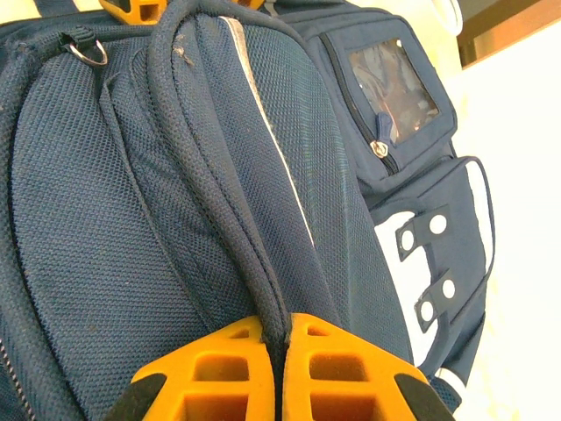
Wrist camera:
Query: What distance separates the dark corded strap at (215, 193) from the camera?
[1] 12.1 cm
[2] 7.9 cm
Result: [2]
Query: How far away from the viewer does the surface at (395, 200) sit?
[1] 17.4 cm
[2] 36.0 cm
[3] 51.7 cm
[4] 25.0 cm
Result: [4]
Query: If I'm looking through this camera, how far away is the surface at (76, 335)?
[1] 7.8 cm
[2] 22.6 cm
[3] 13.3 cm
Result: [1]
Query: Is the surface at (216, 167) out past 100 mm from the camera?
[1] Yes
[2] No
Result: [2]
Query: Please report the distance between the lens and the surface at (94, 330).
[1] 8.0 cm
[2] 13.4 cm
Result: [1]
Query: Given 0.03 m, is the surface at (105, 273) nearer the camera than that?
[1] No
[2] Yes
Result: [1]
